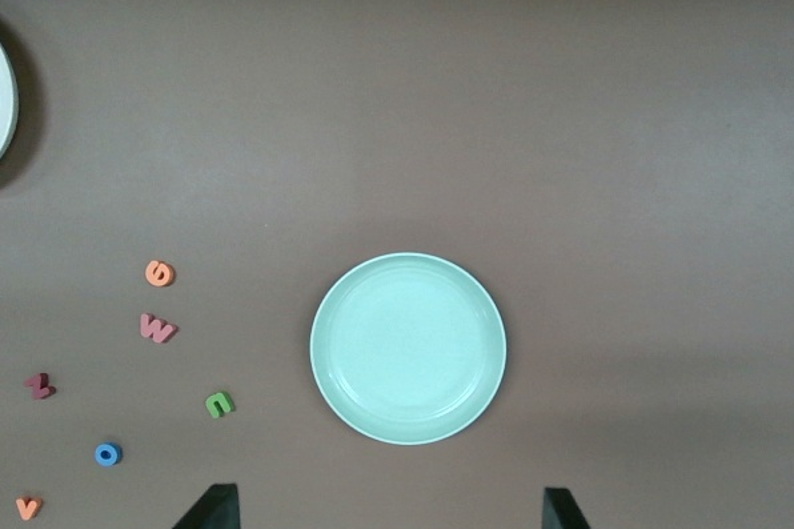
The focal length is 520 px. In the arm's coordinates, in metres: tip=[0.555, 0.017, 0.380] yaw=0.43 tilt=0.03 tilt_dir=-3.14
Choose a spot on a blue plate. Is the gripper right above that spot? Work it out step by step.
Blue plate: pixel (406, 335)
Spot straight below the gripper: (425, 331)
Error right in the picture: about -0.020 m
Error up in the picture: about -0.004 m
Picture right, in the arm's axes = (cos(yaw), sin(yaw)) = (cos(0.43), sin(0.43)) = (0.909, 0.417)
Picture up, in the arm's axes = (-sin(yaw), cos(yaw)) = (-0.417, 0.909)
Move = error right * picture right + error up * picture up = -0.020 * (0.909, 0.417) + (-0.004) * (-0.417, 0.909) = (-0.017, -0.012) m
Goal = tip + move = (0.555, 0.017) + (-0.017, -0.012) = (0.538, 0.005) m
Distance to move = sqrt((-0.017)^2 + (-0.012)^2) = 0.021 m
Lined up (within 0.02 m)? 0.021 >= 0.02, so no
